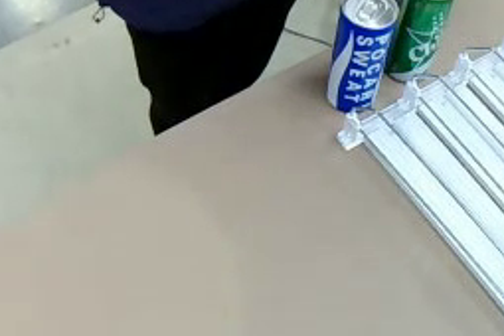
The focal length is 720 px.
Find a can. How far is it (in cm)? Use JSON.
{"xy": [368, 10], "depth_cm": 61.2}
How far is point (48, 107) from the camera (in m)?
1.665
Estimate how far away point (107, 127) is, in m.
1.665
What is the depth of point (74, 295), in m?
0.602
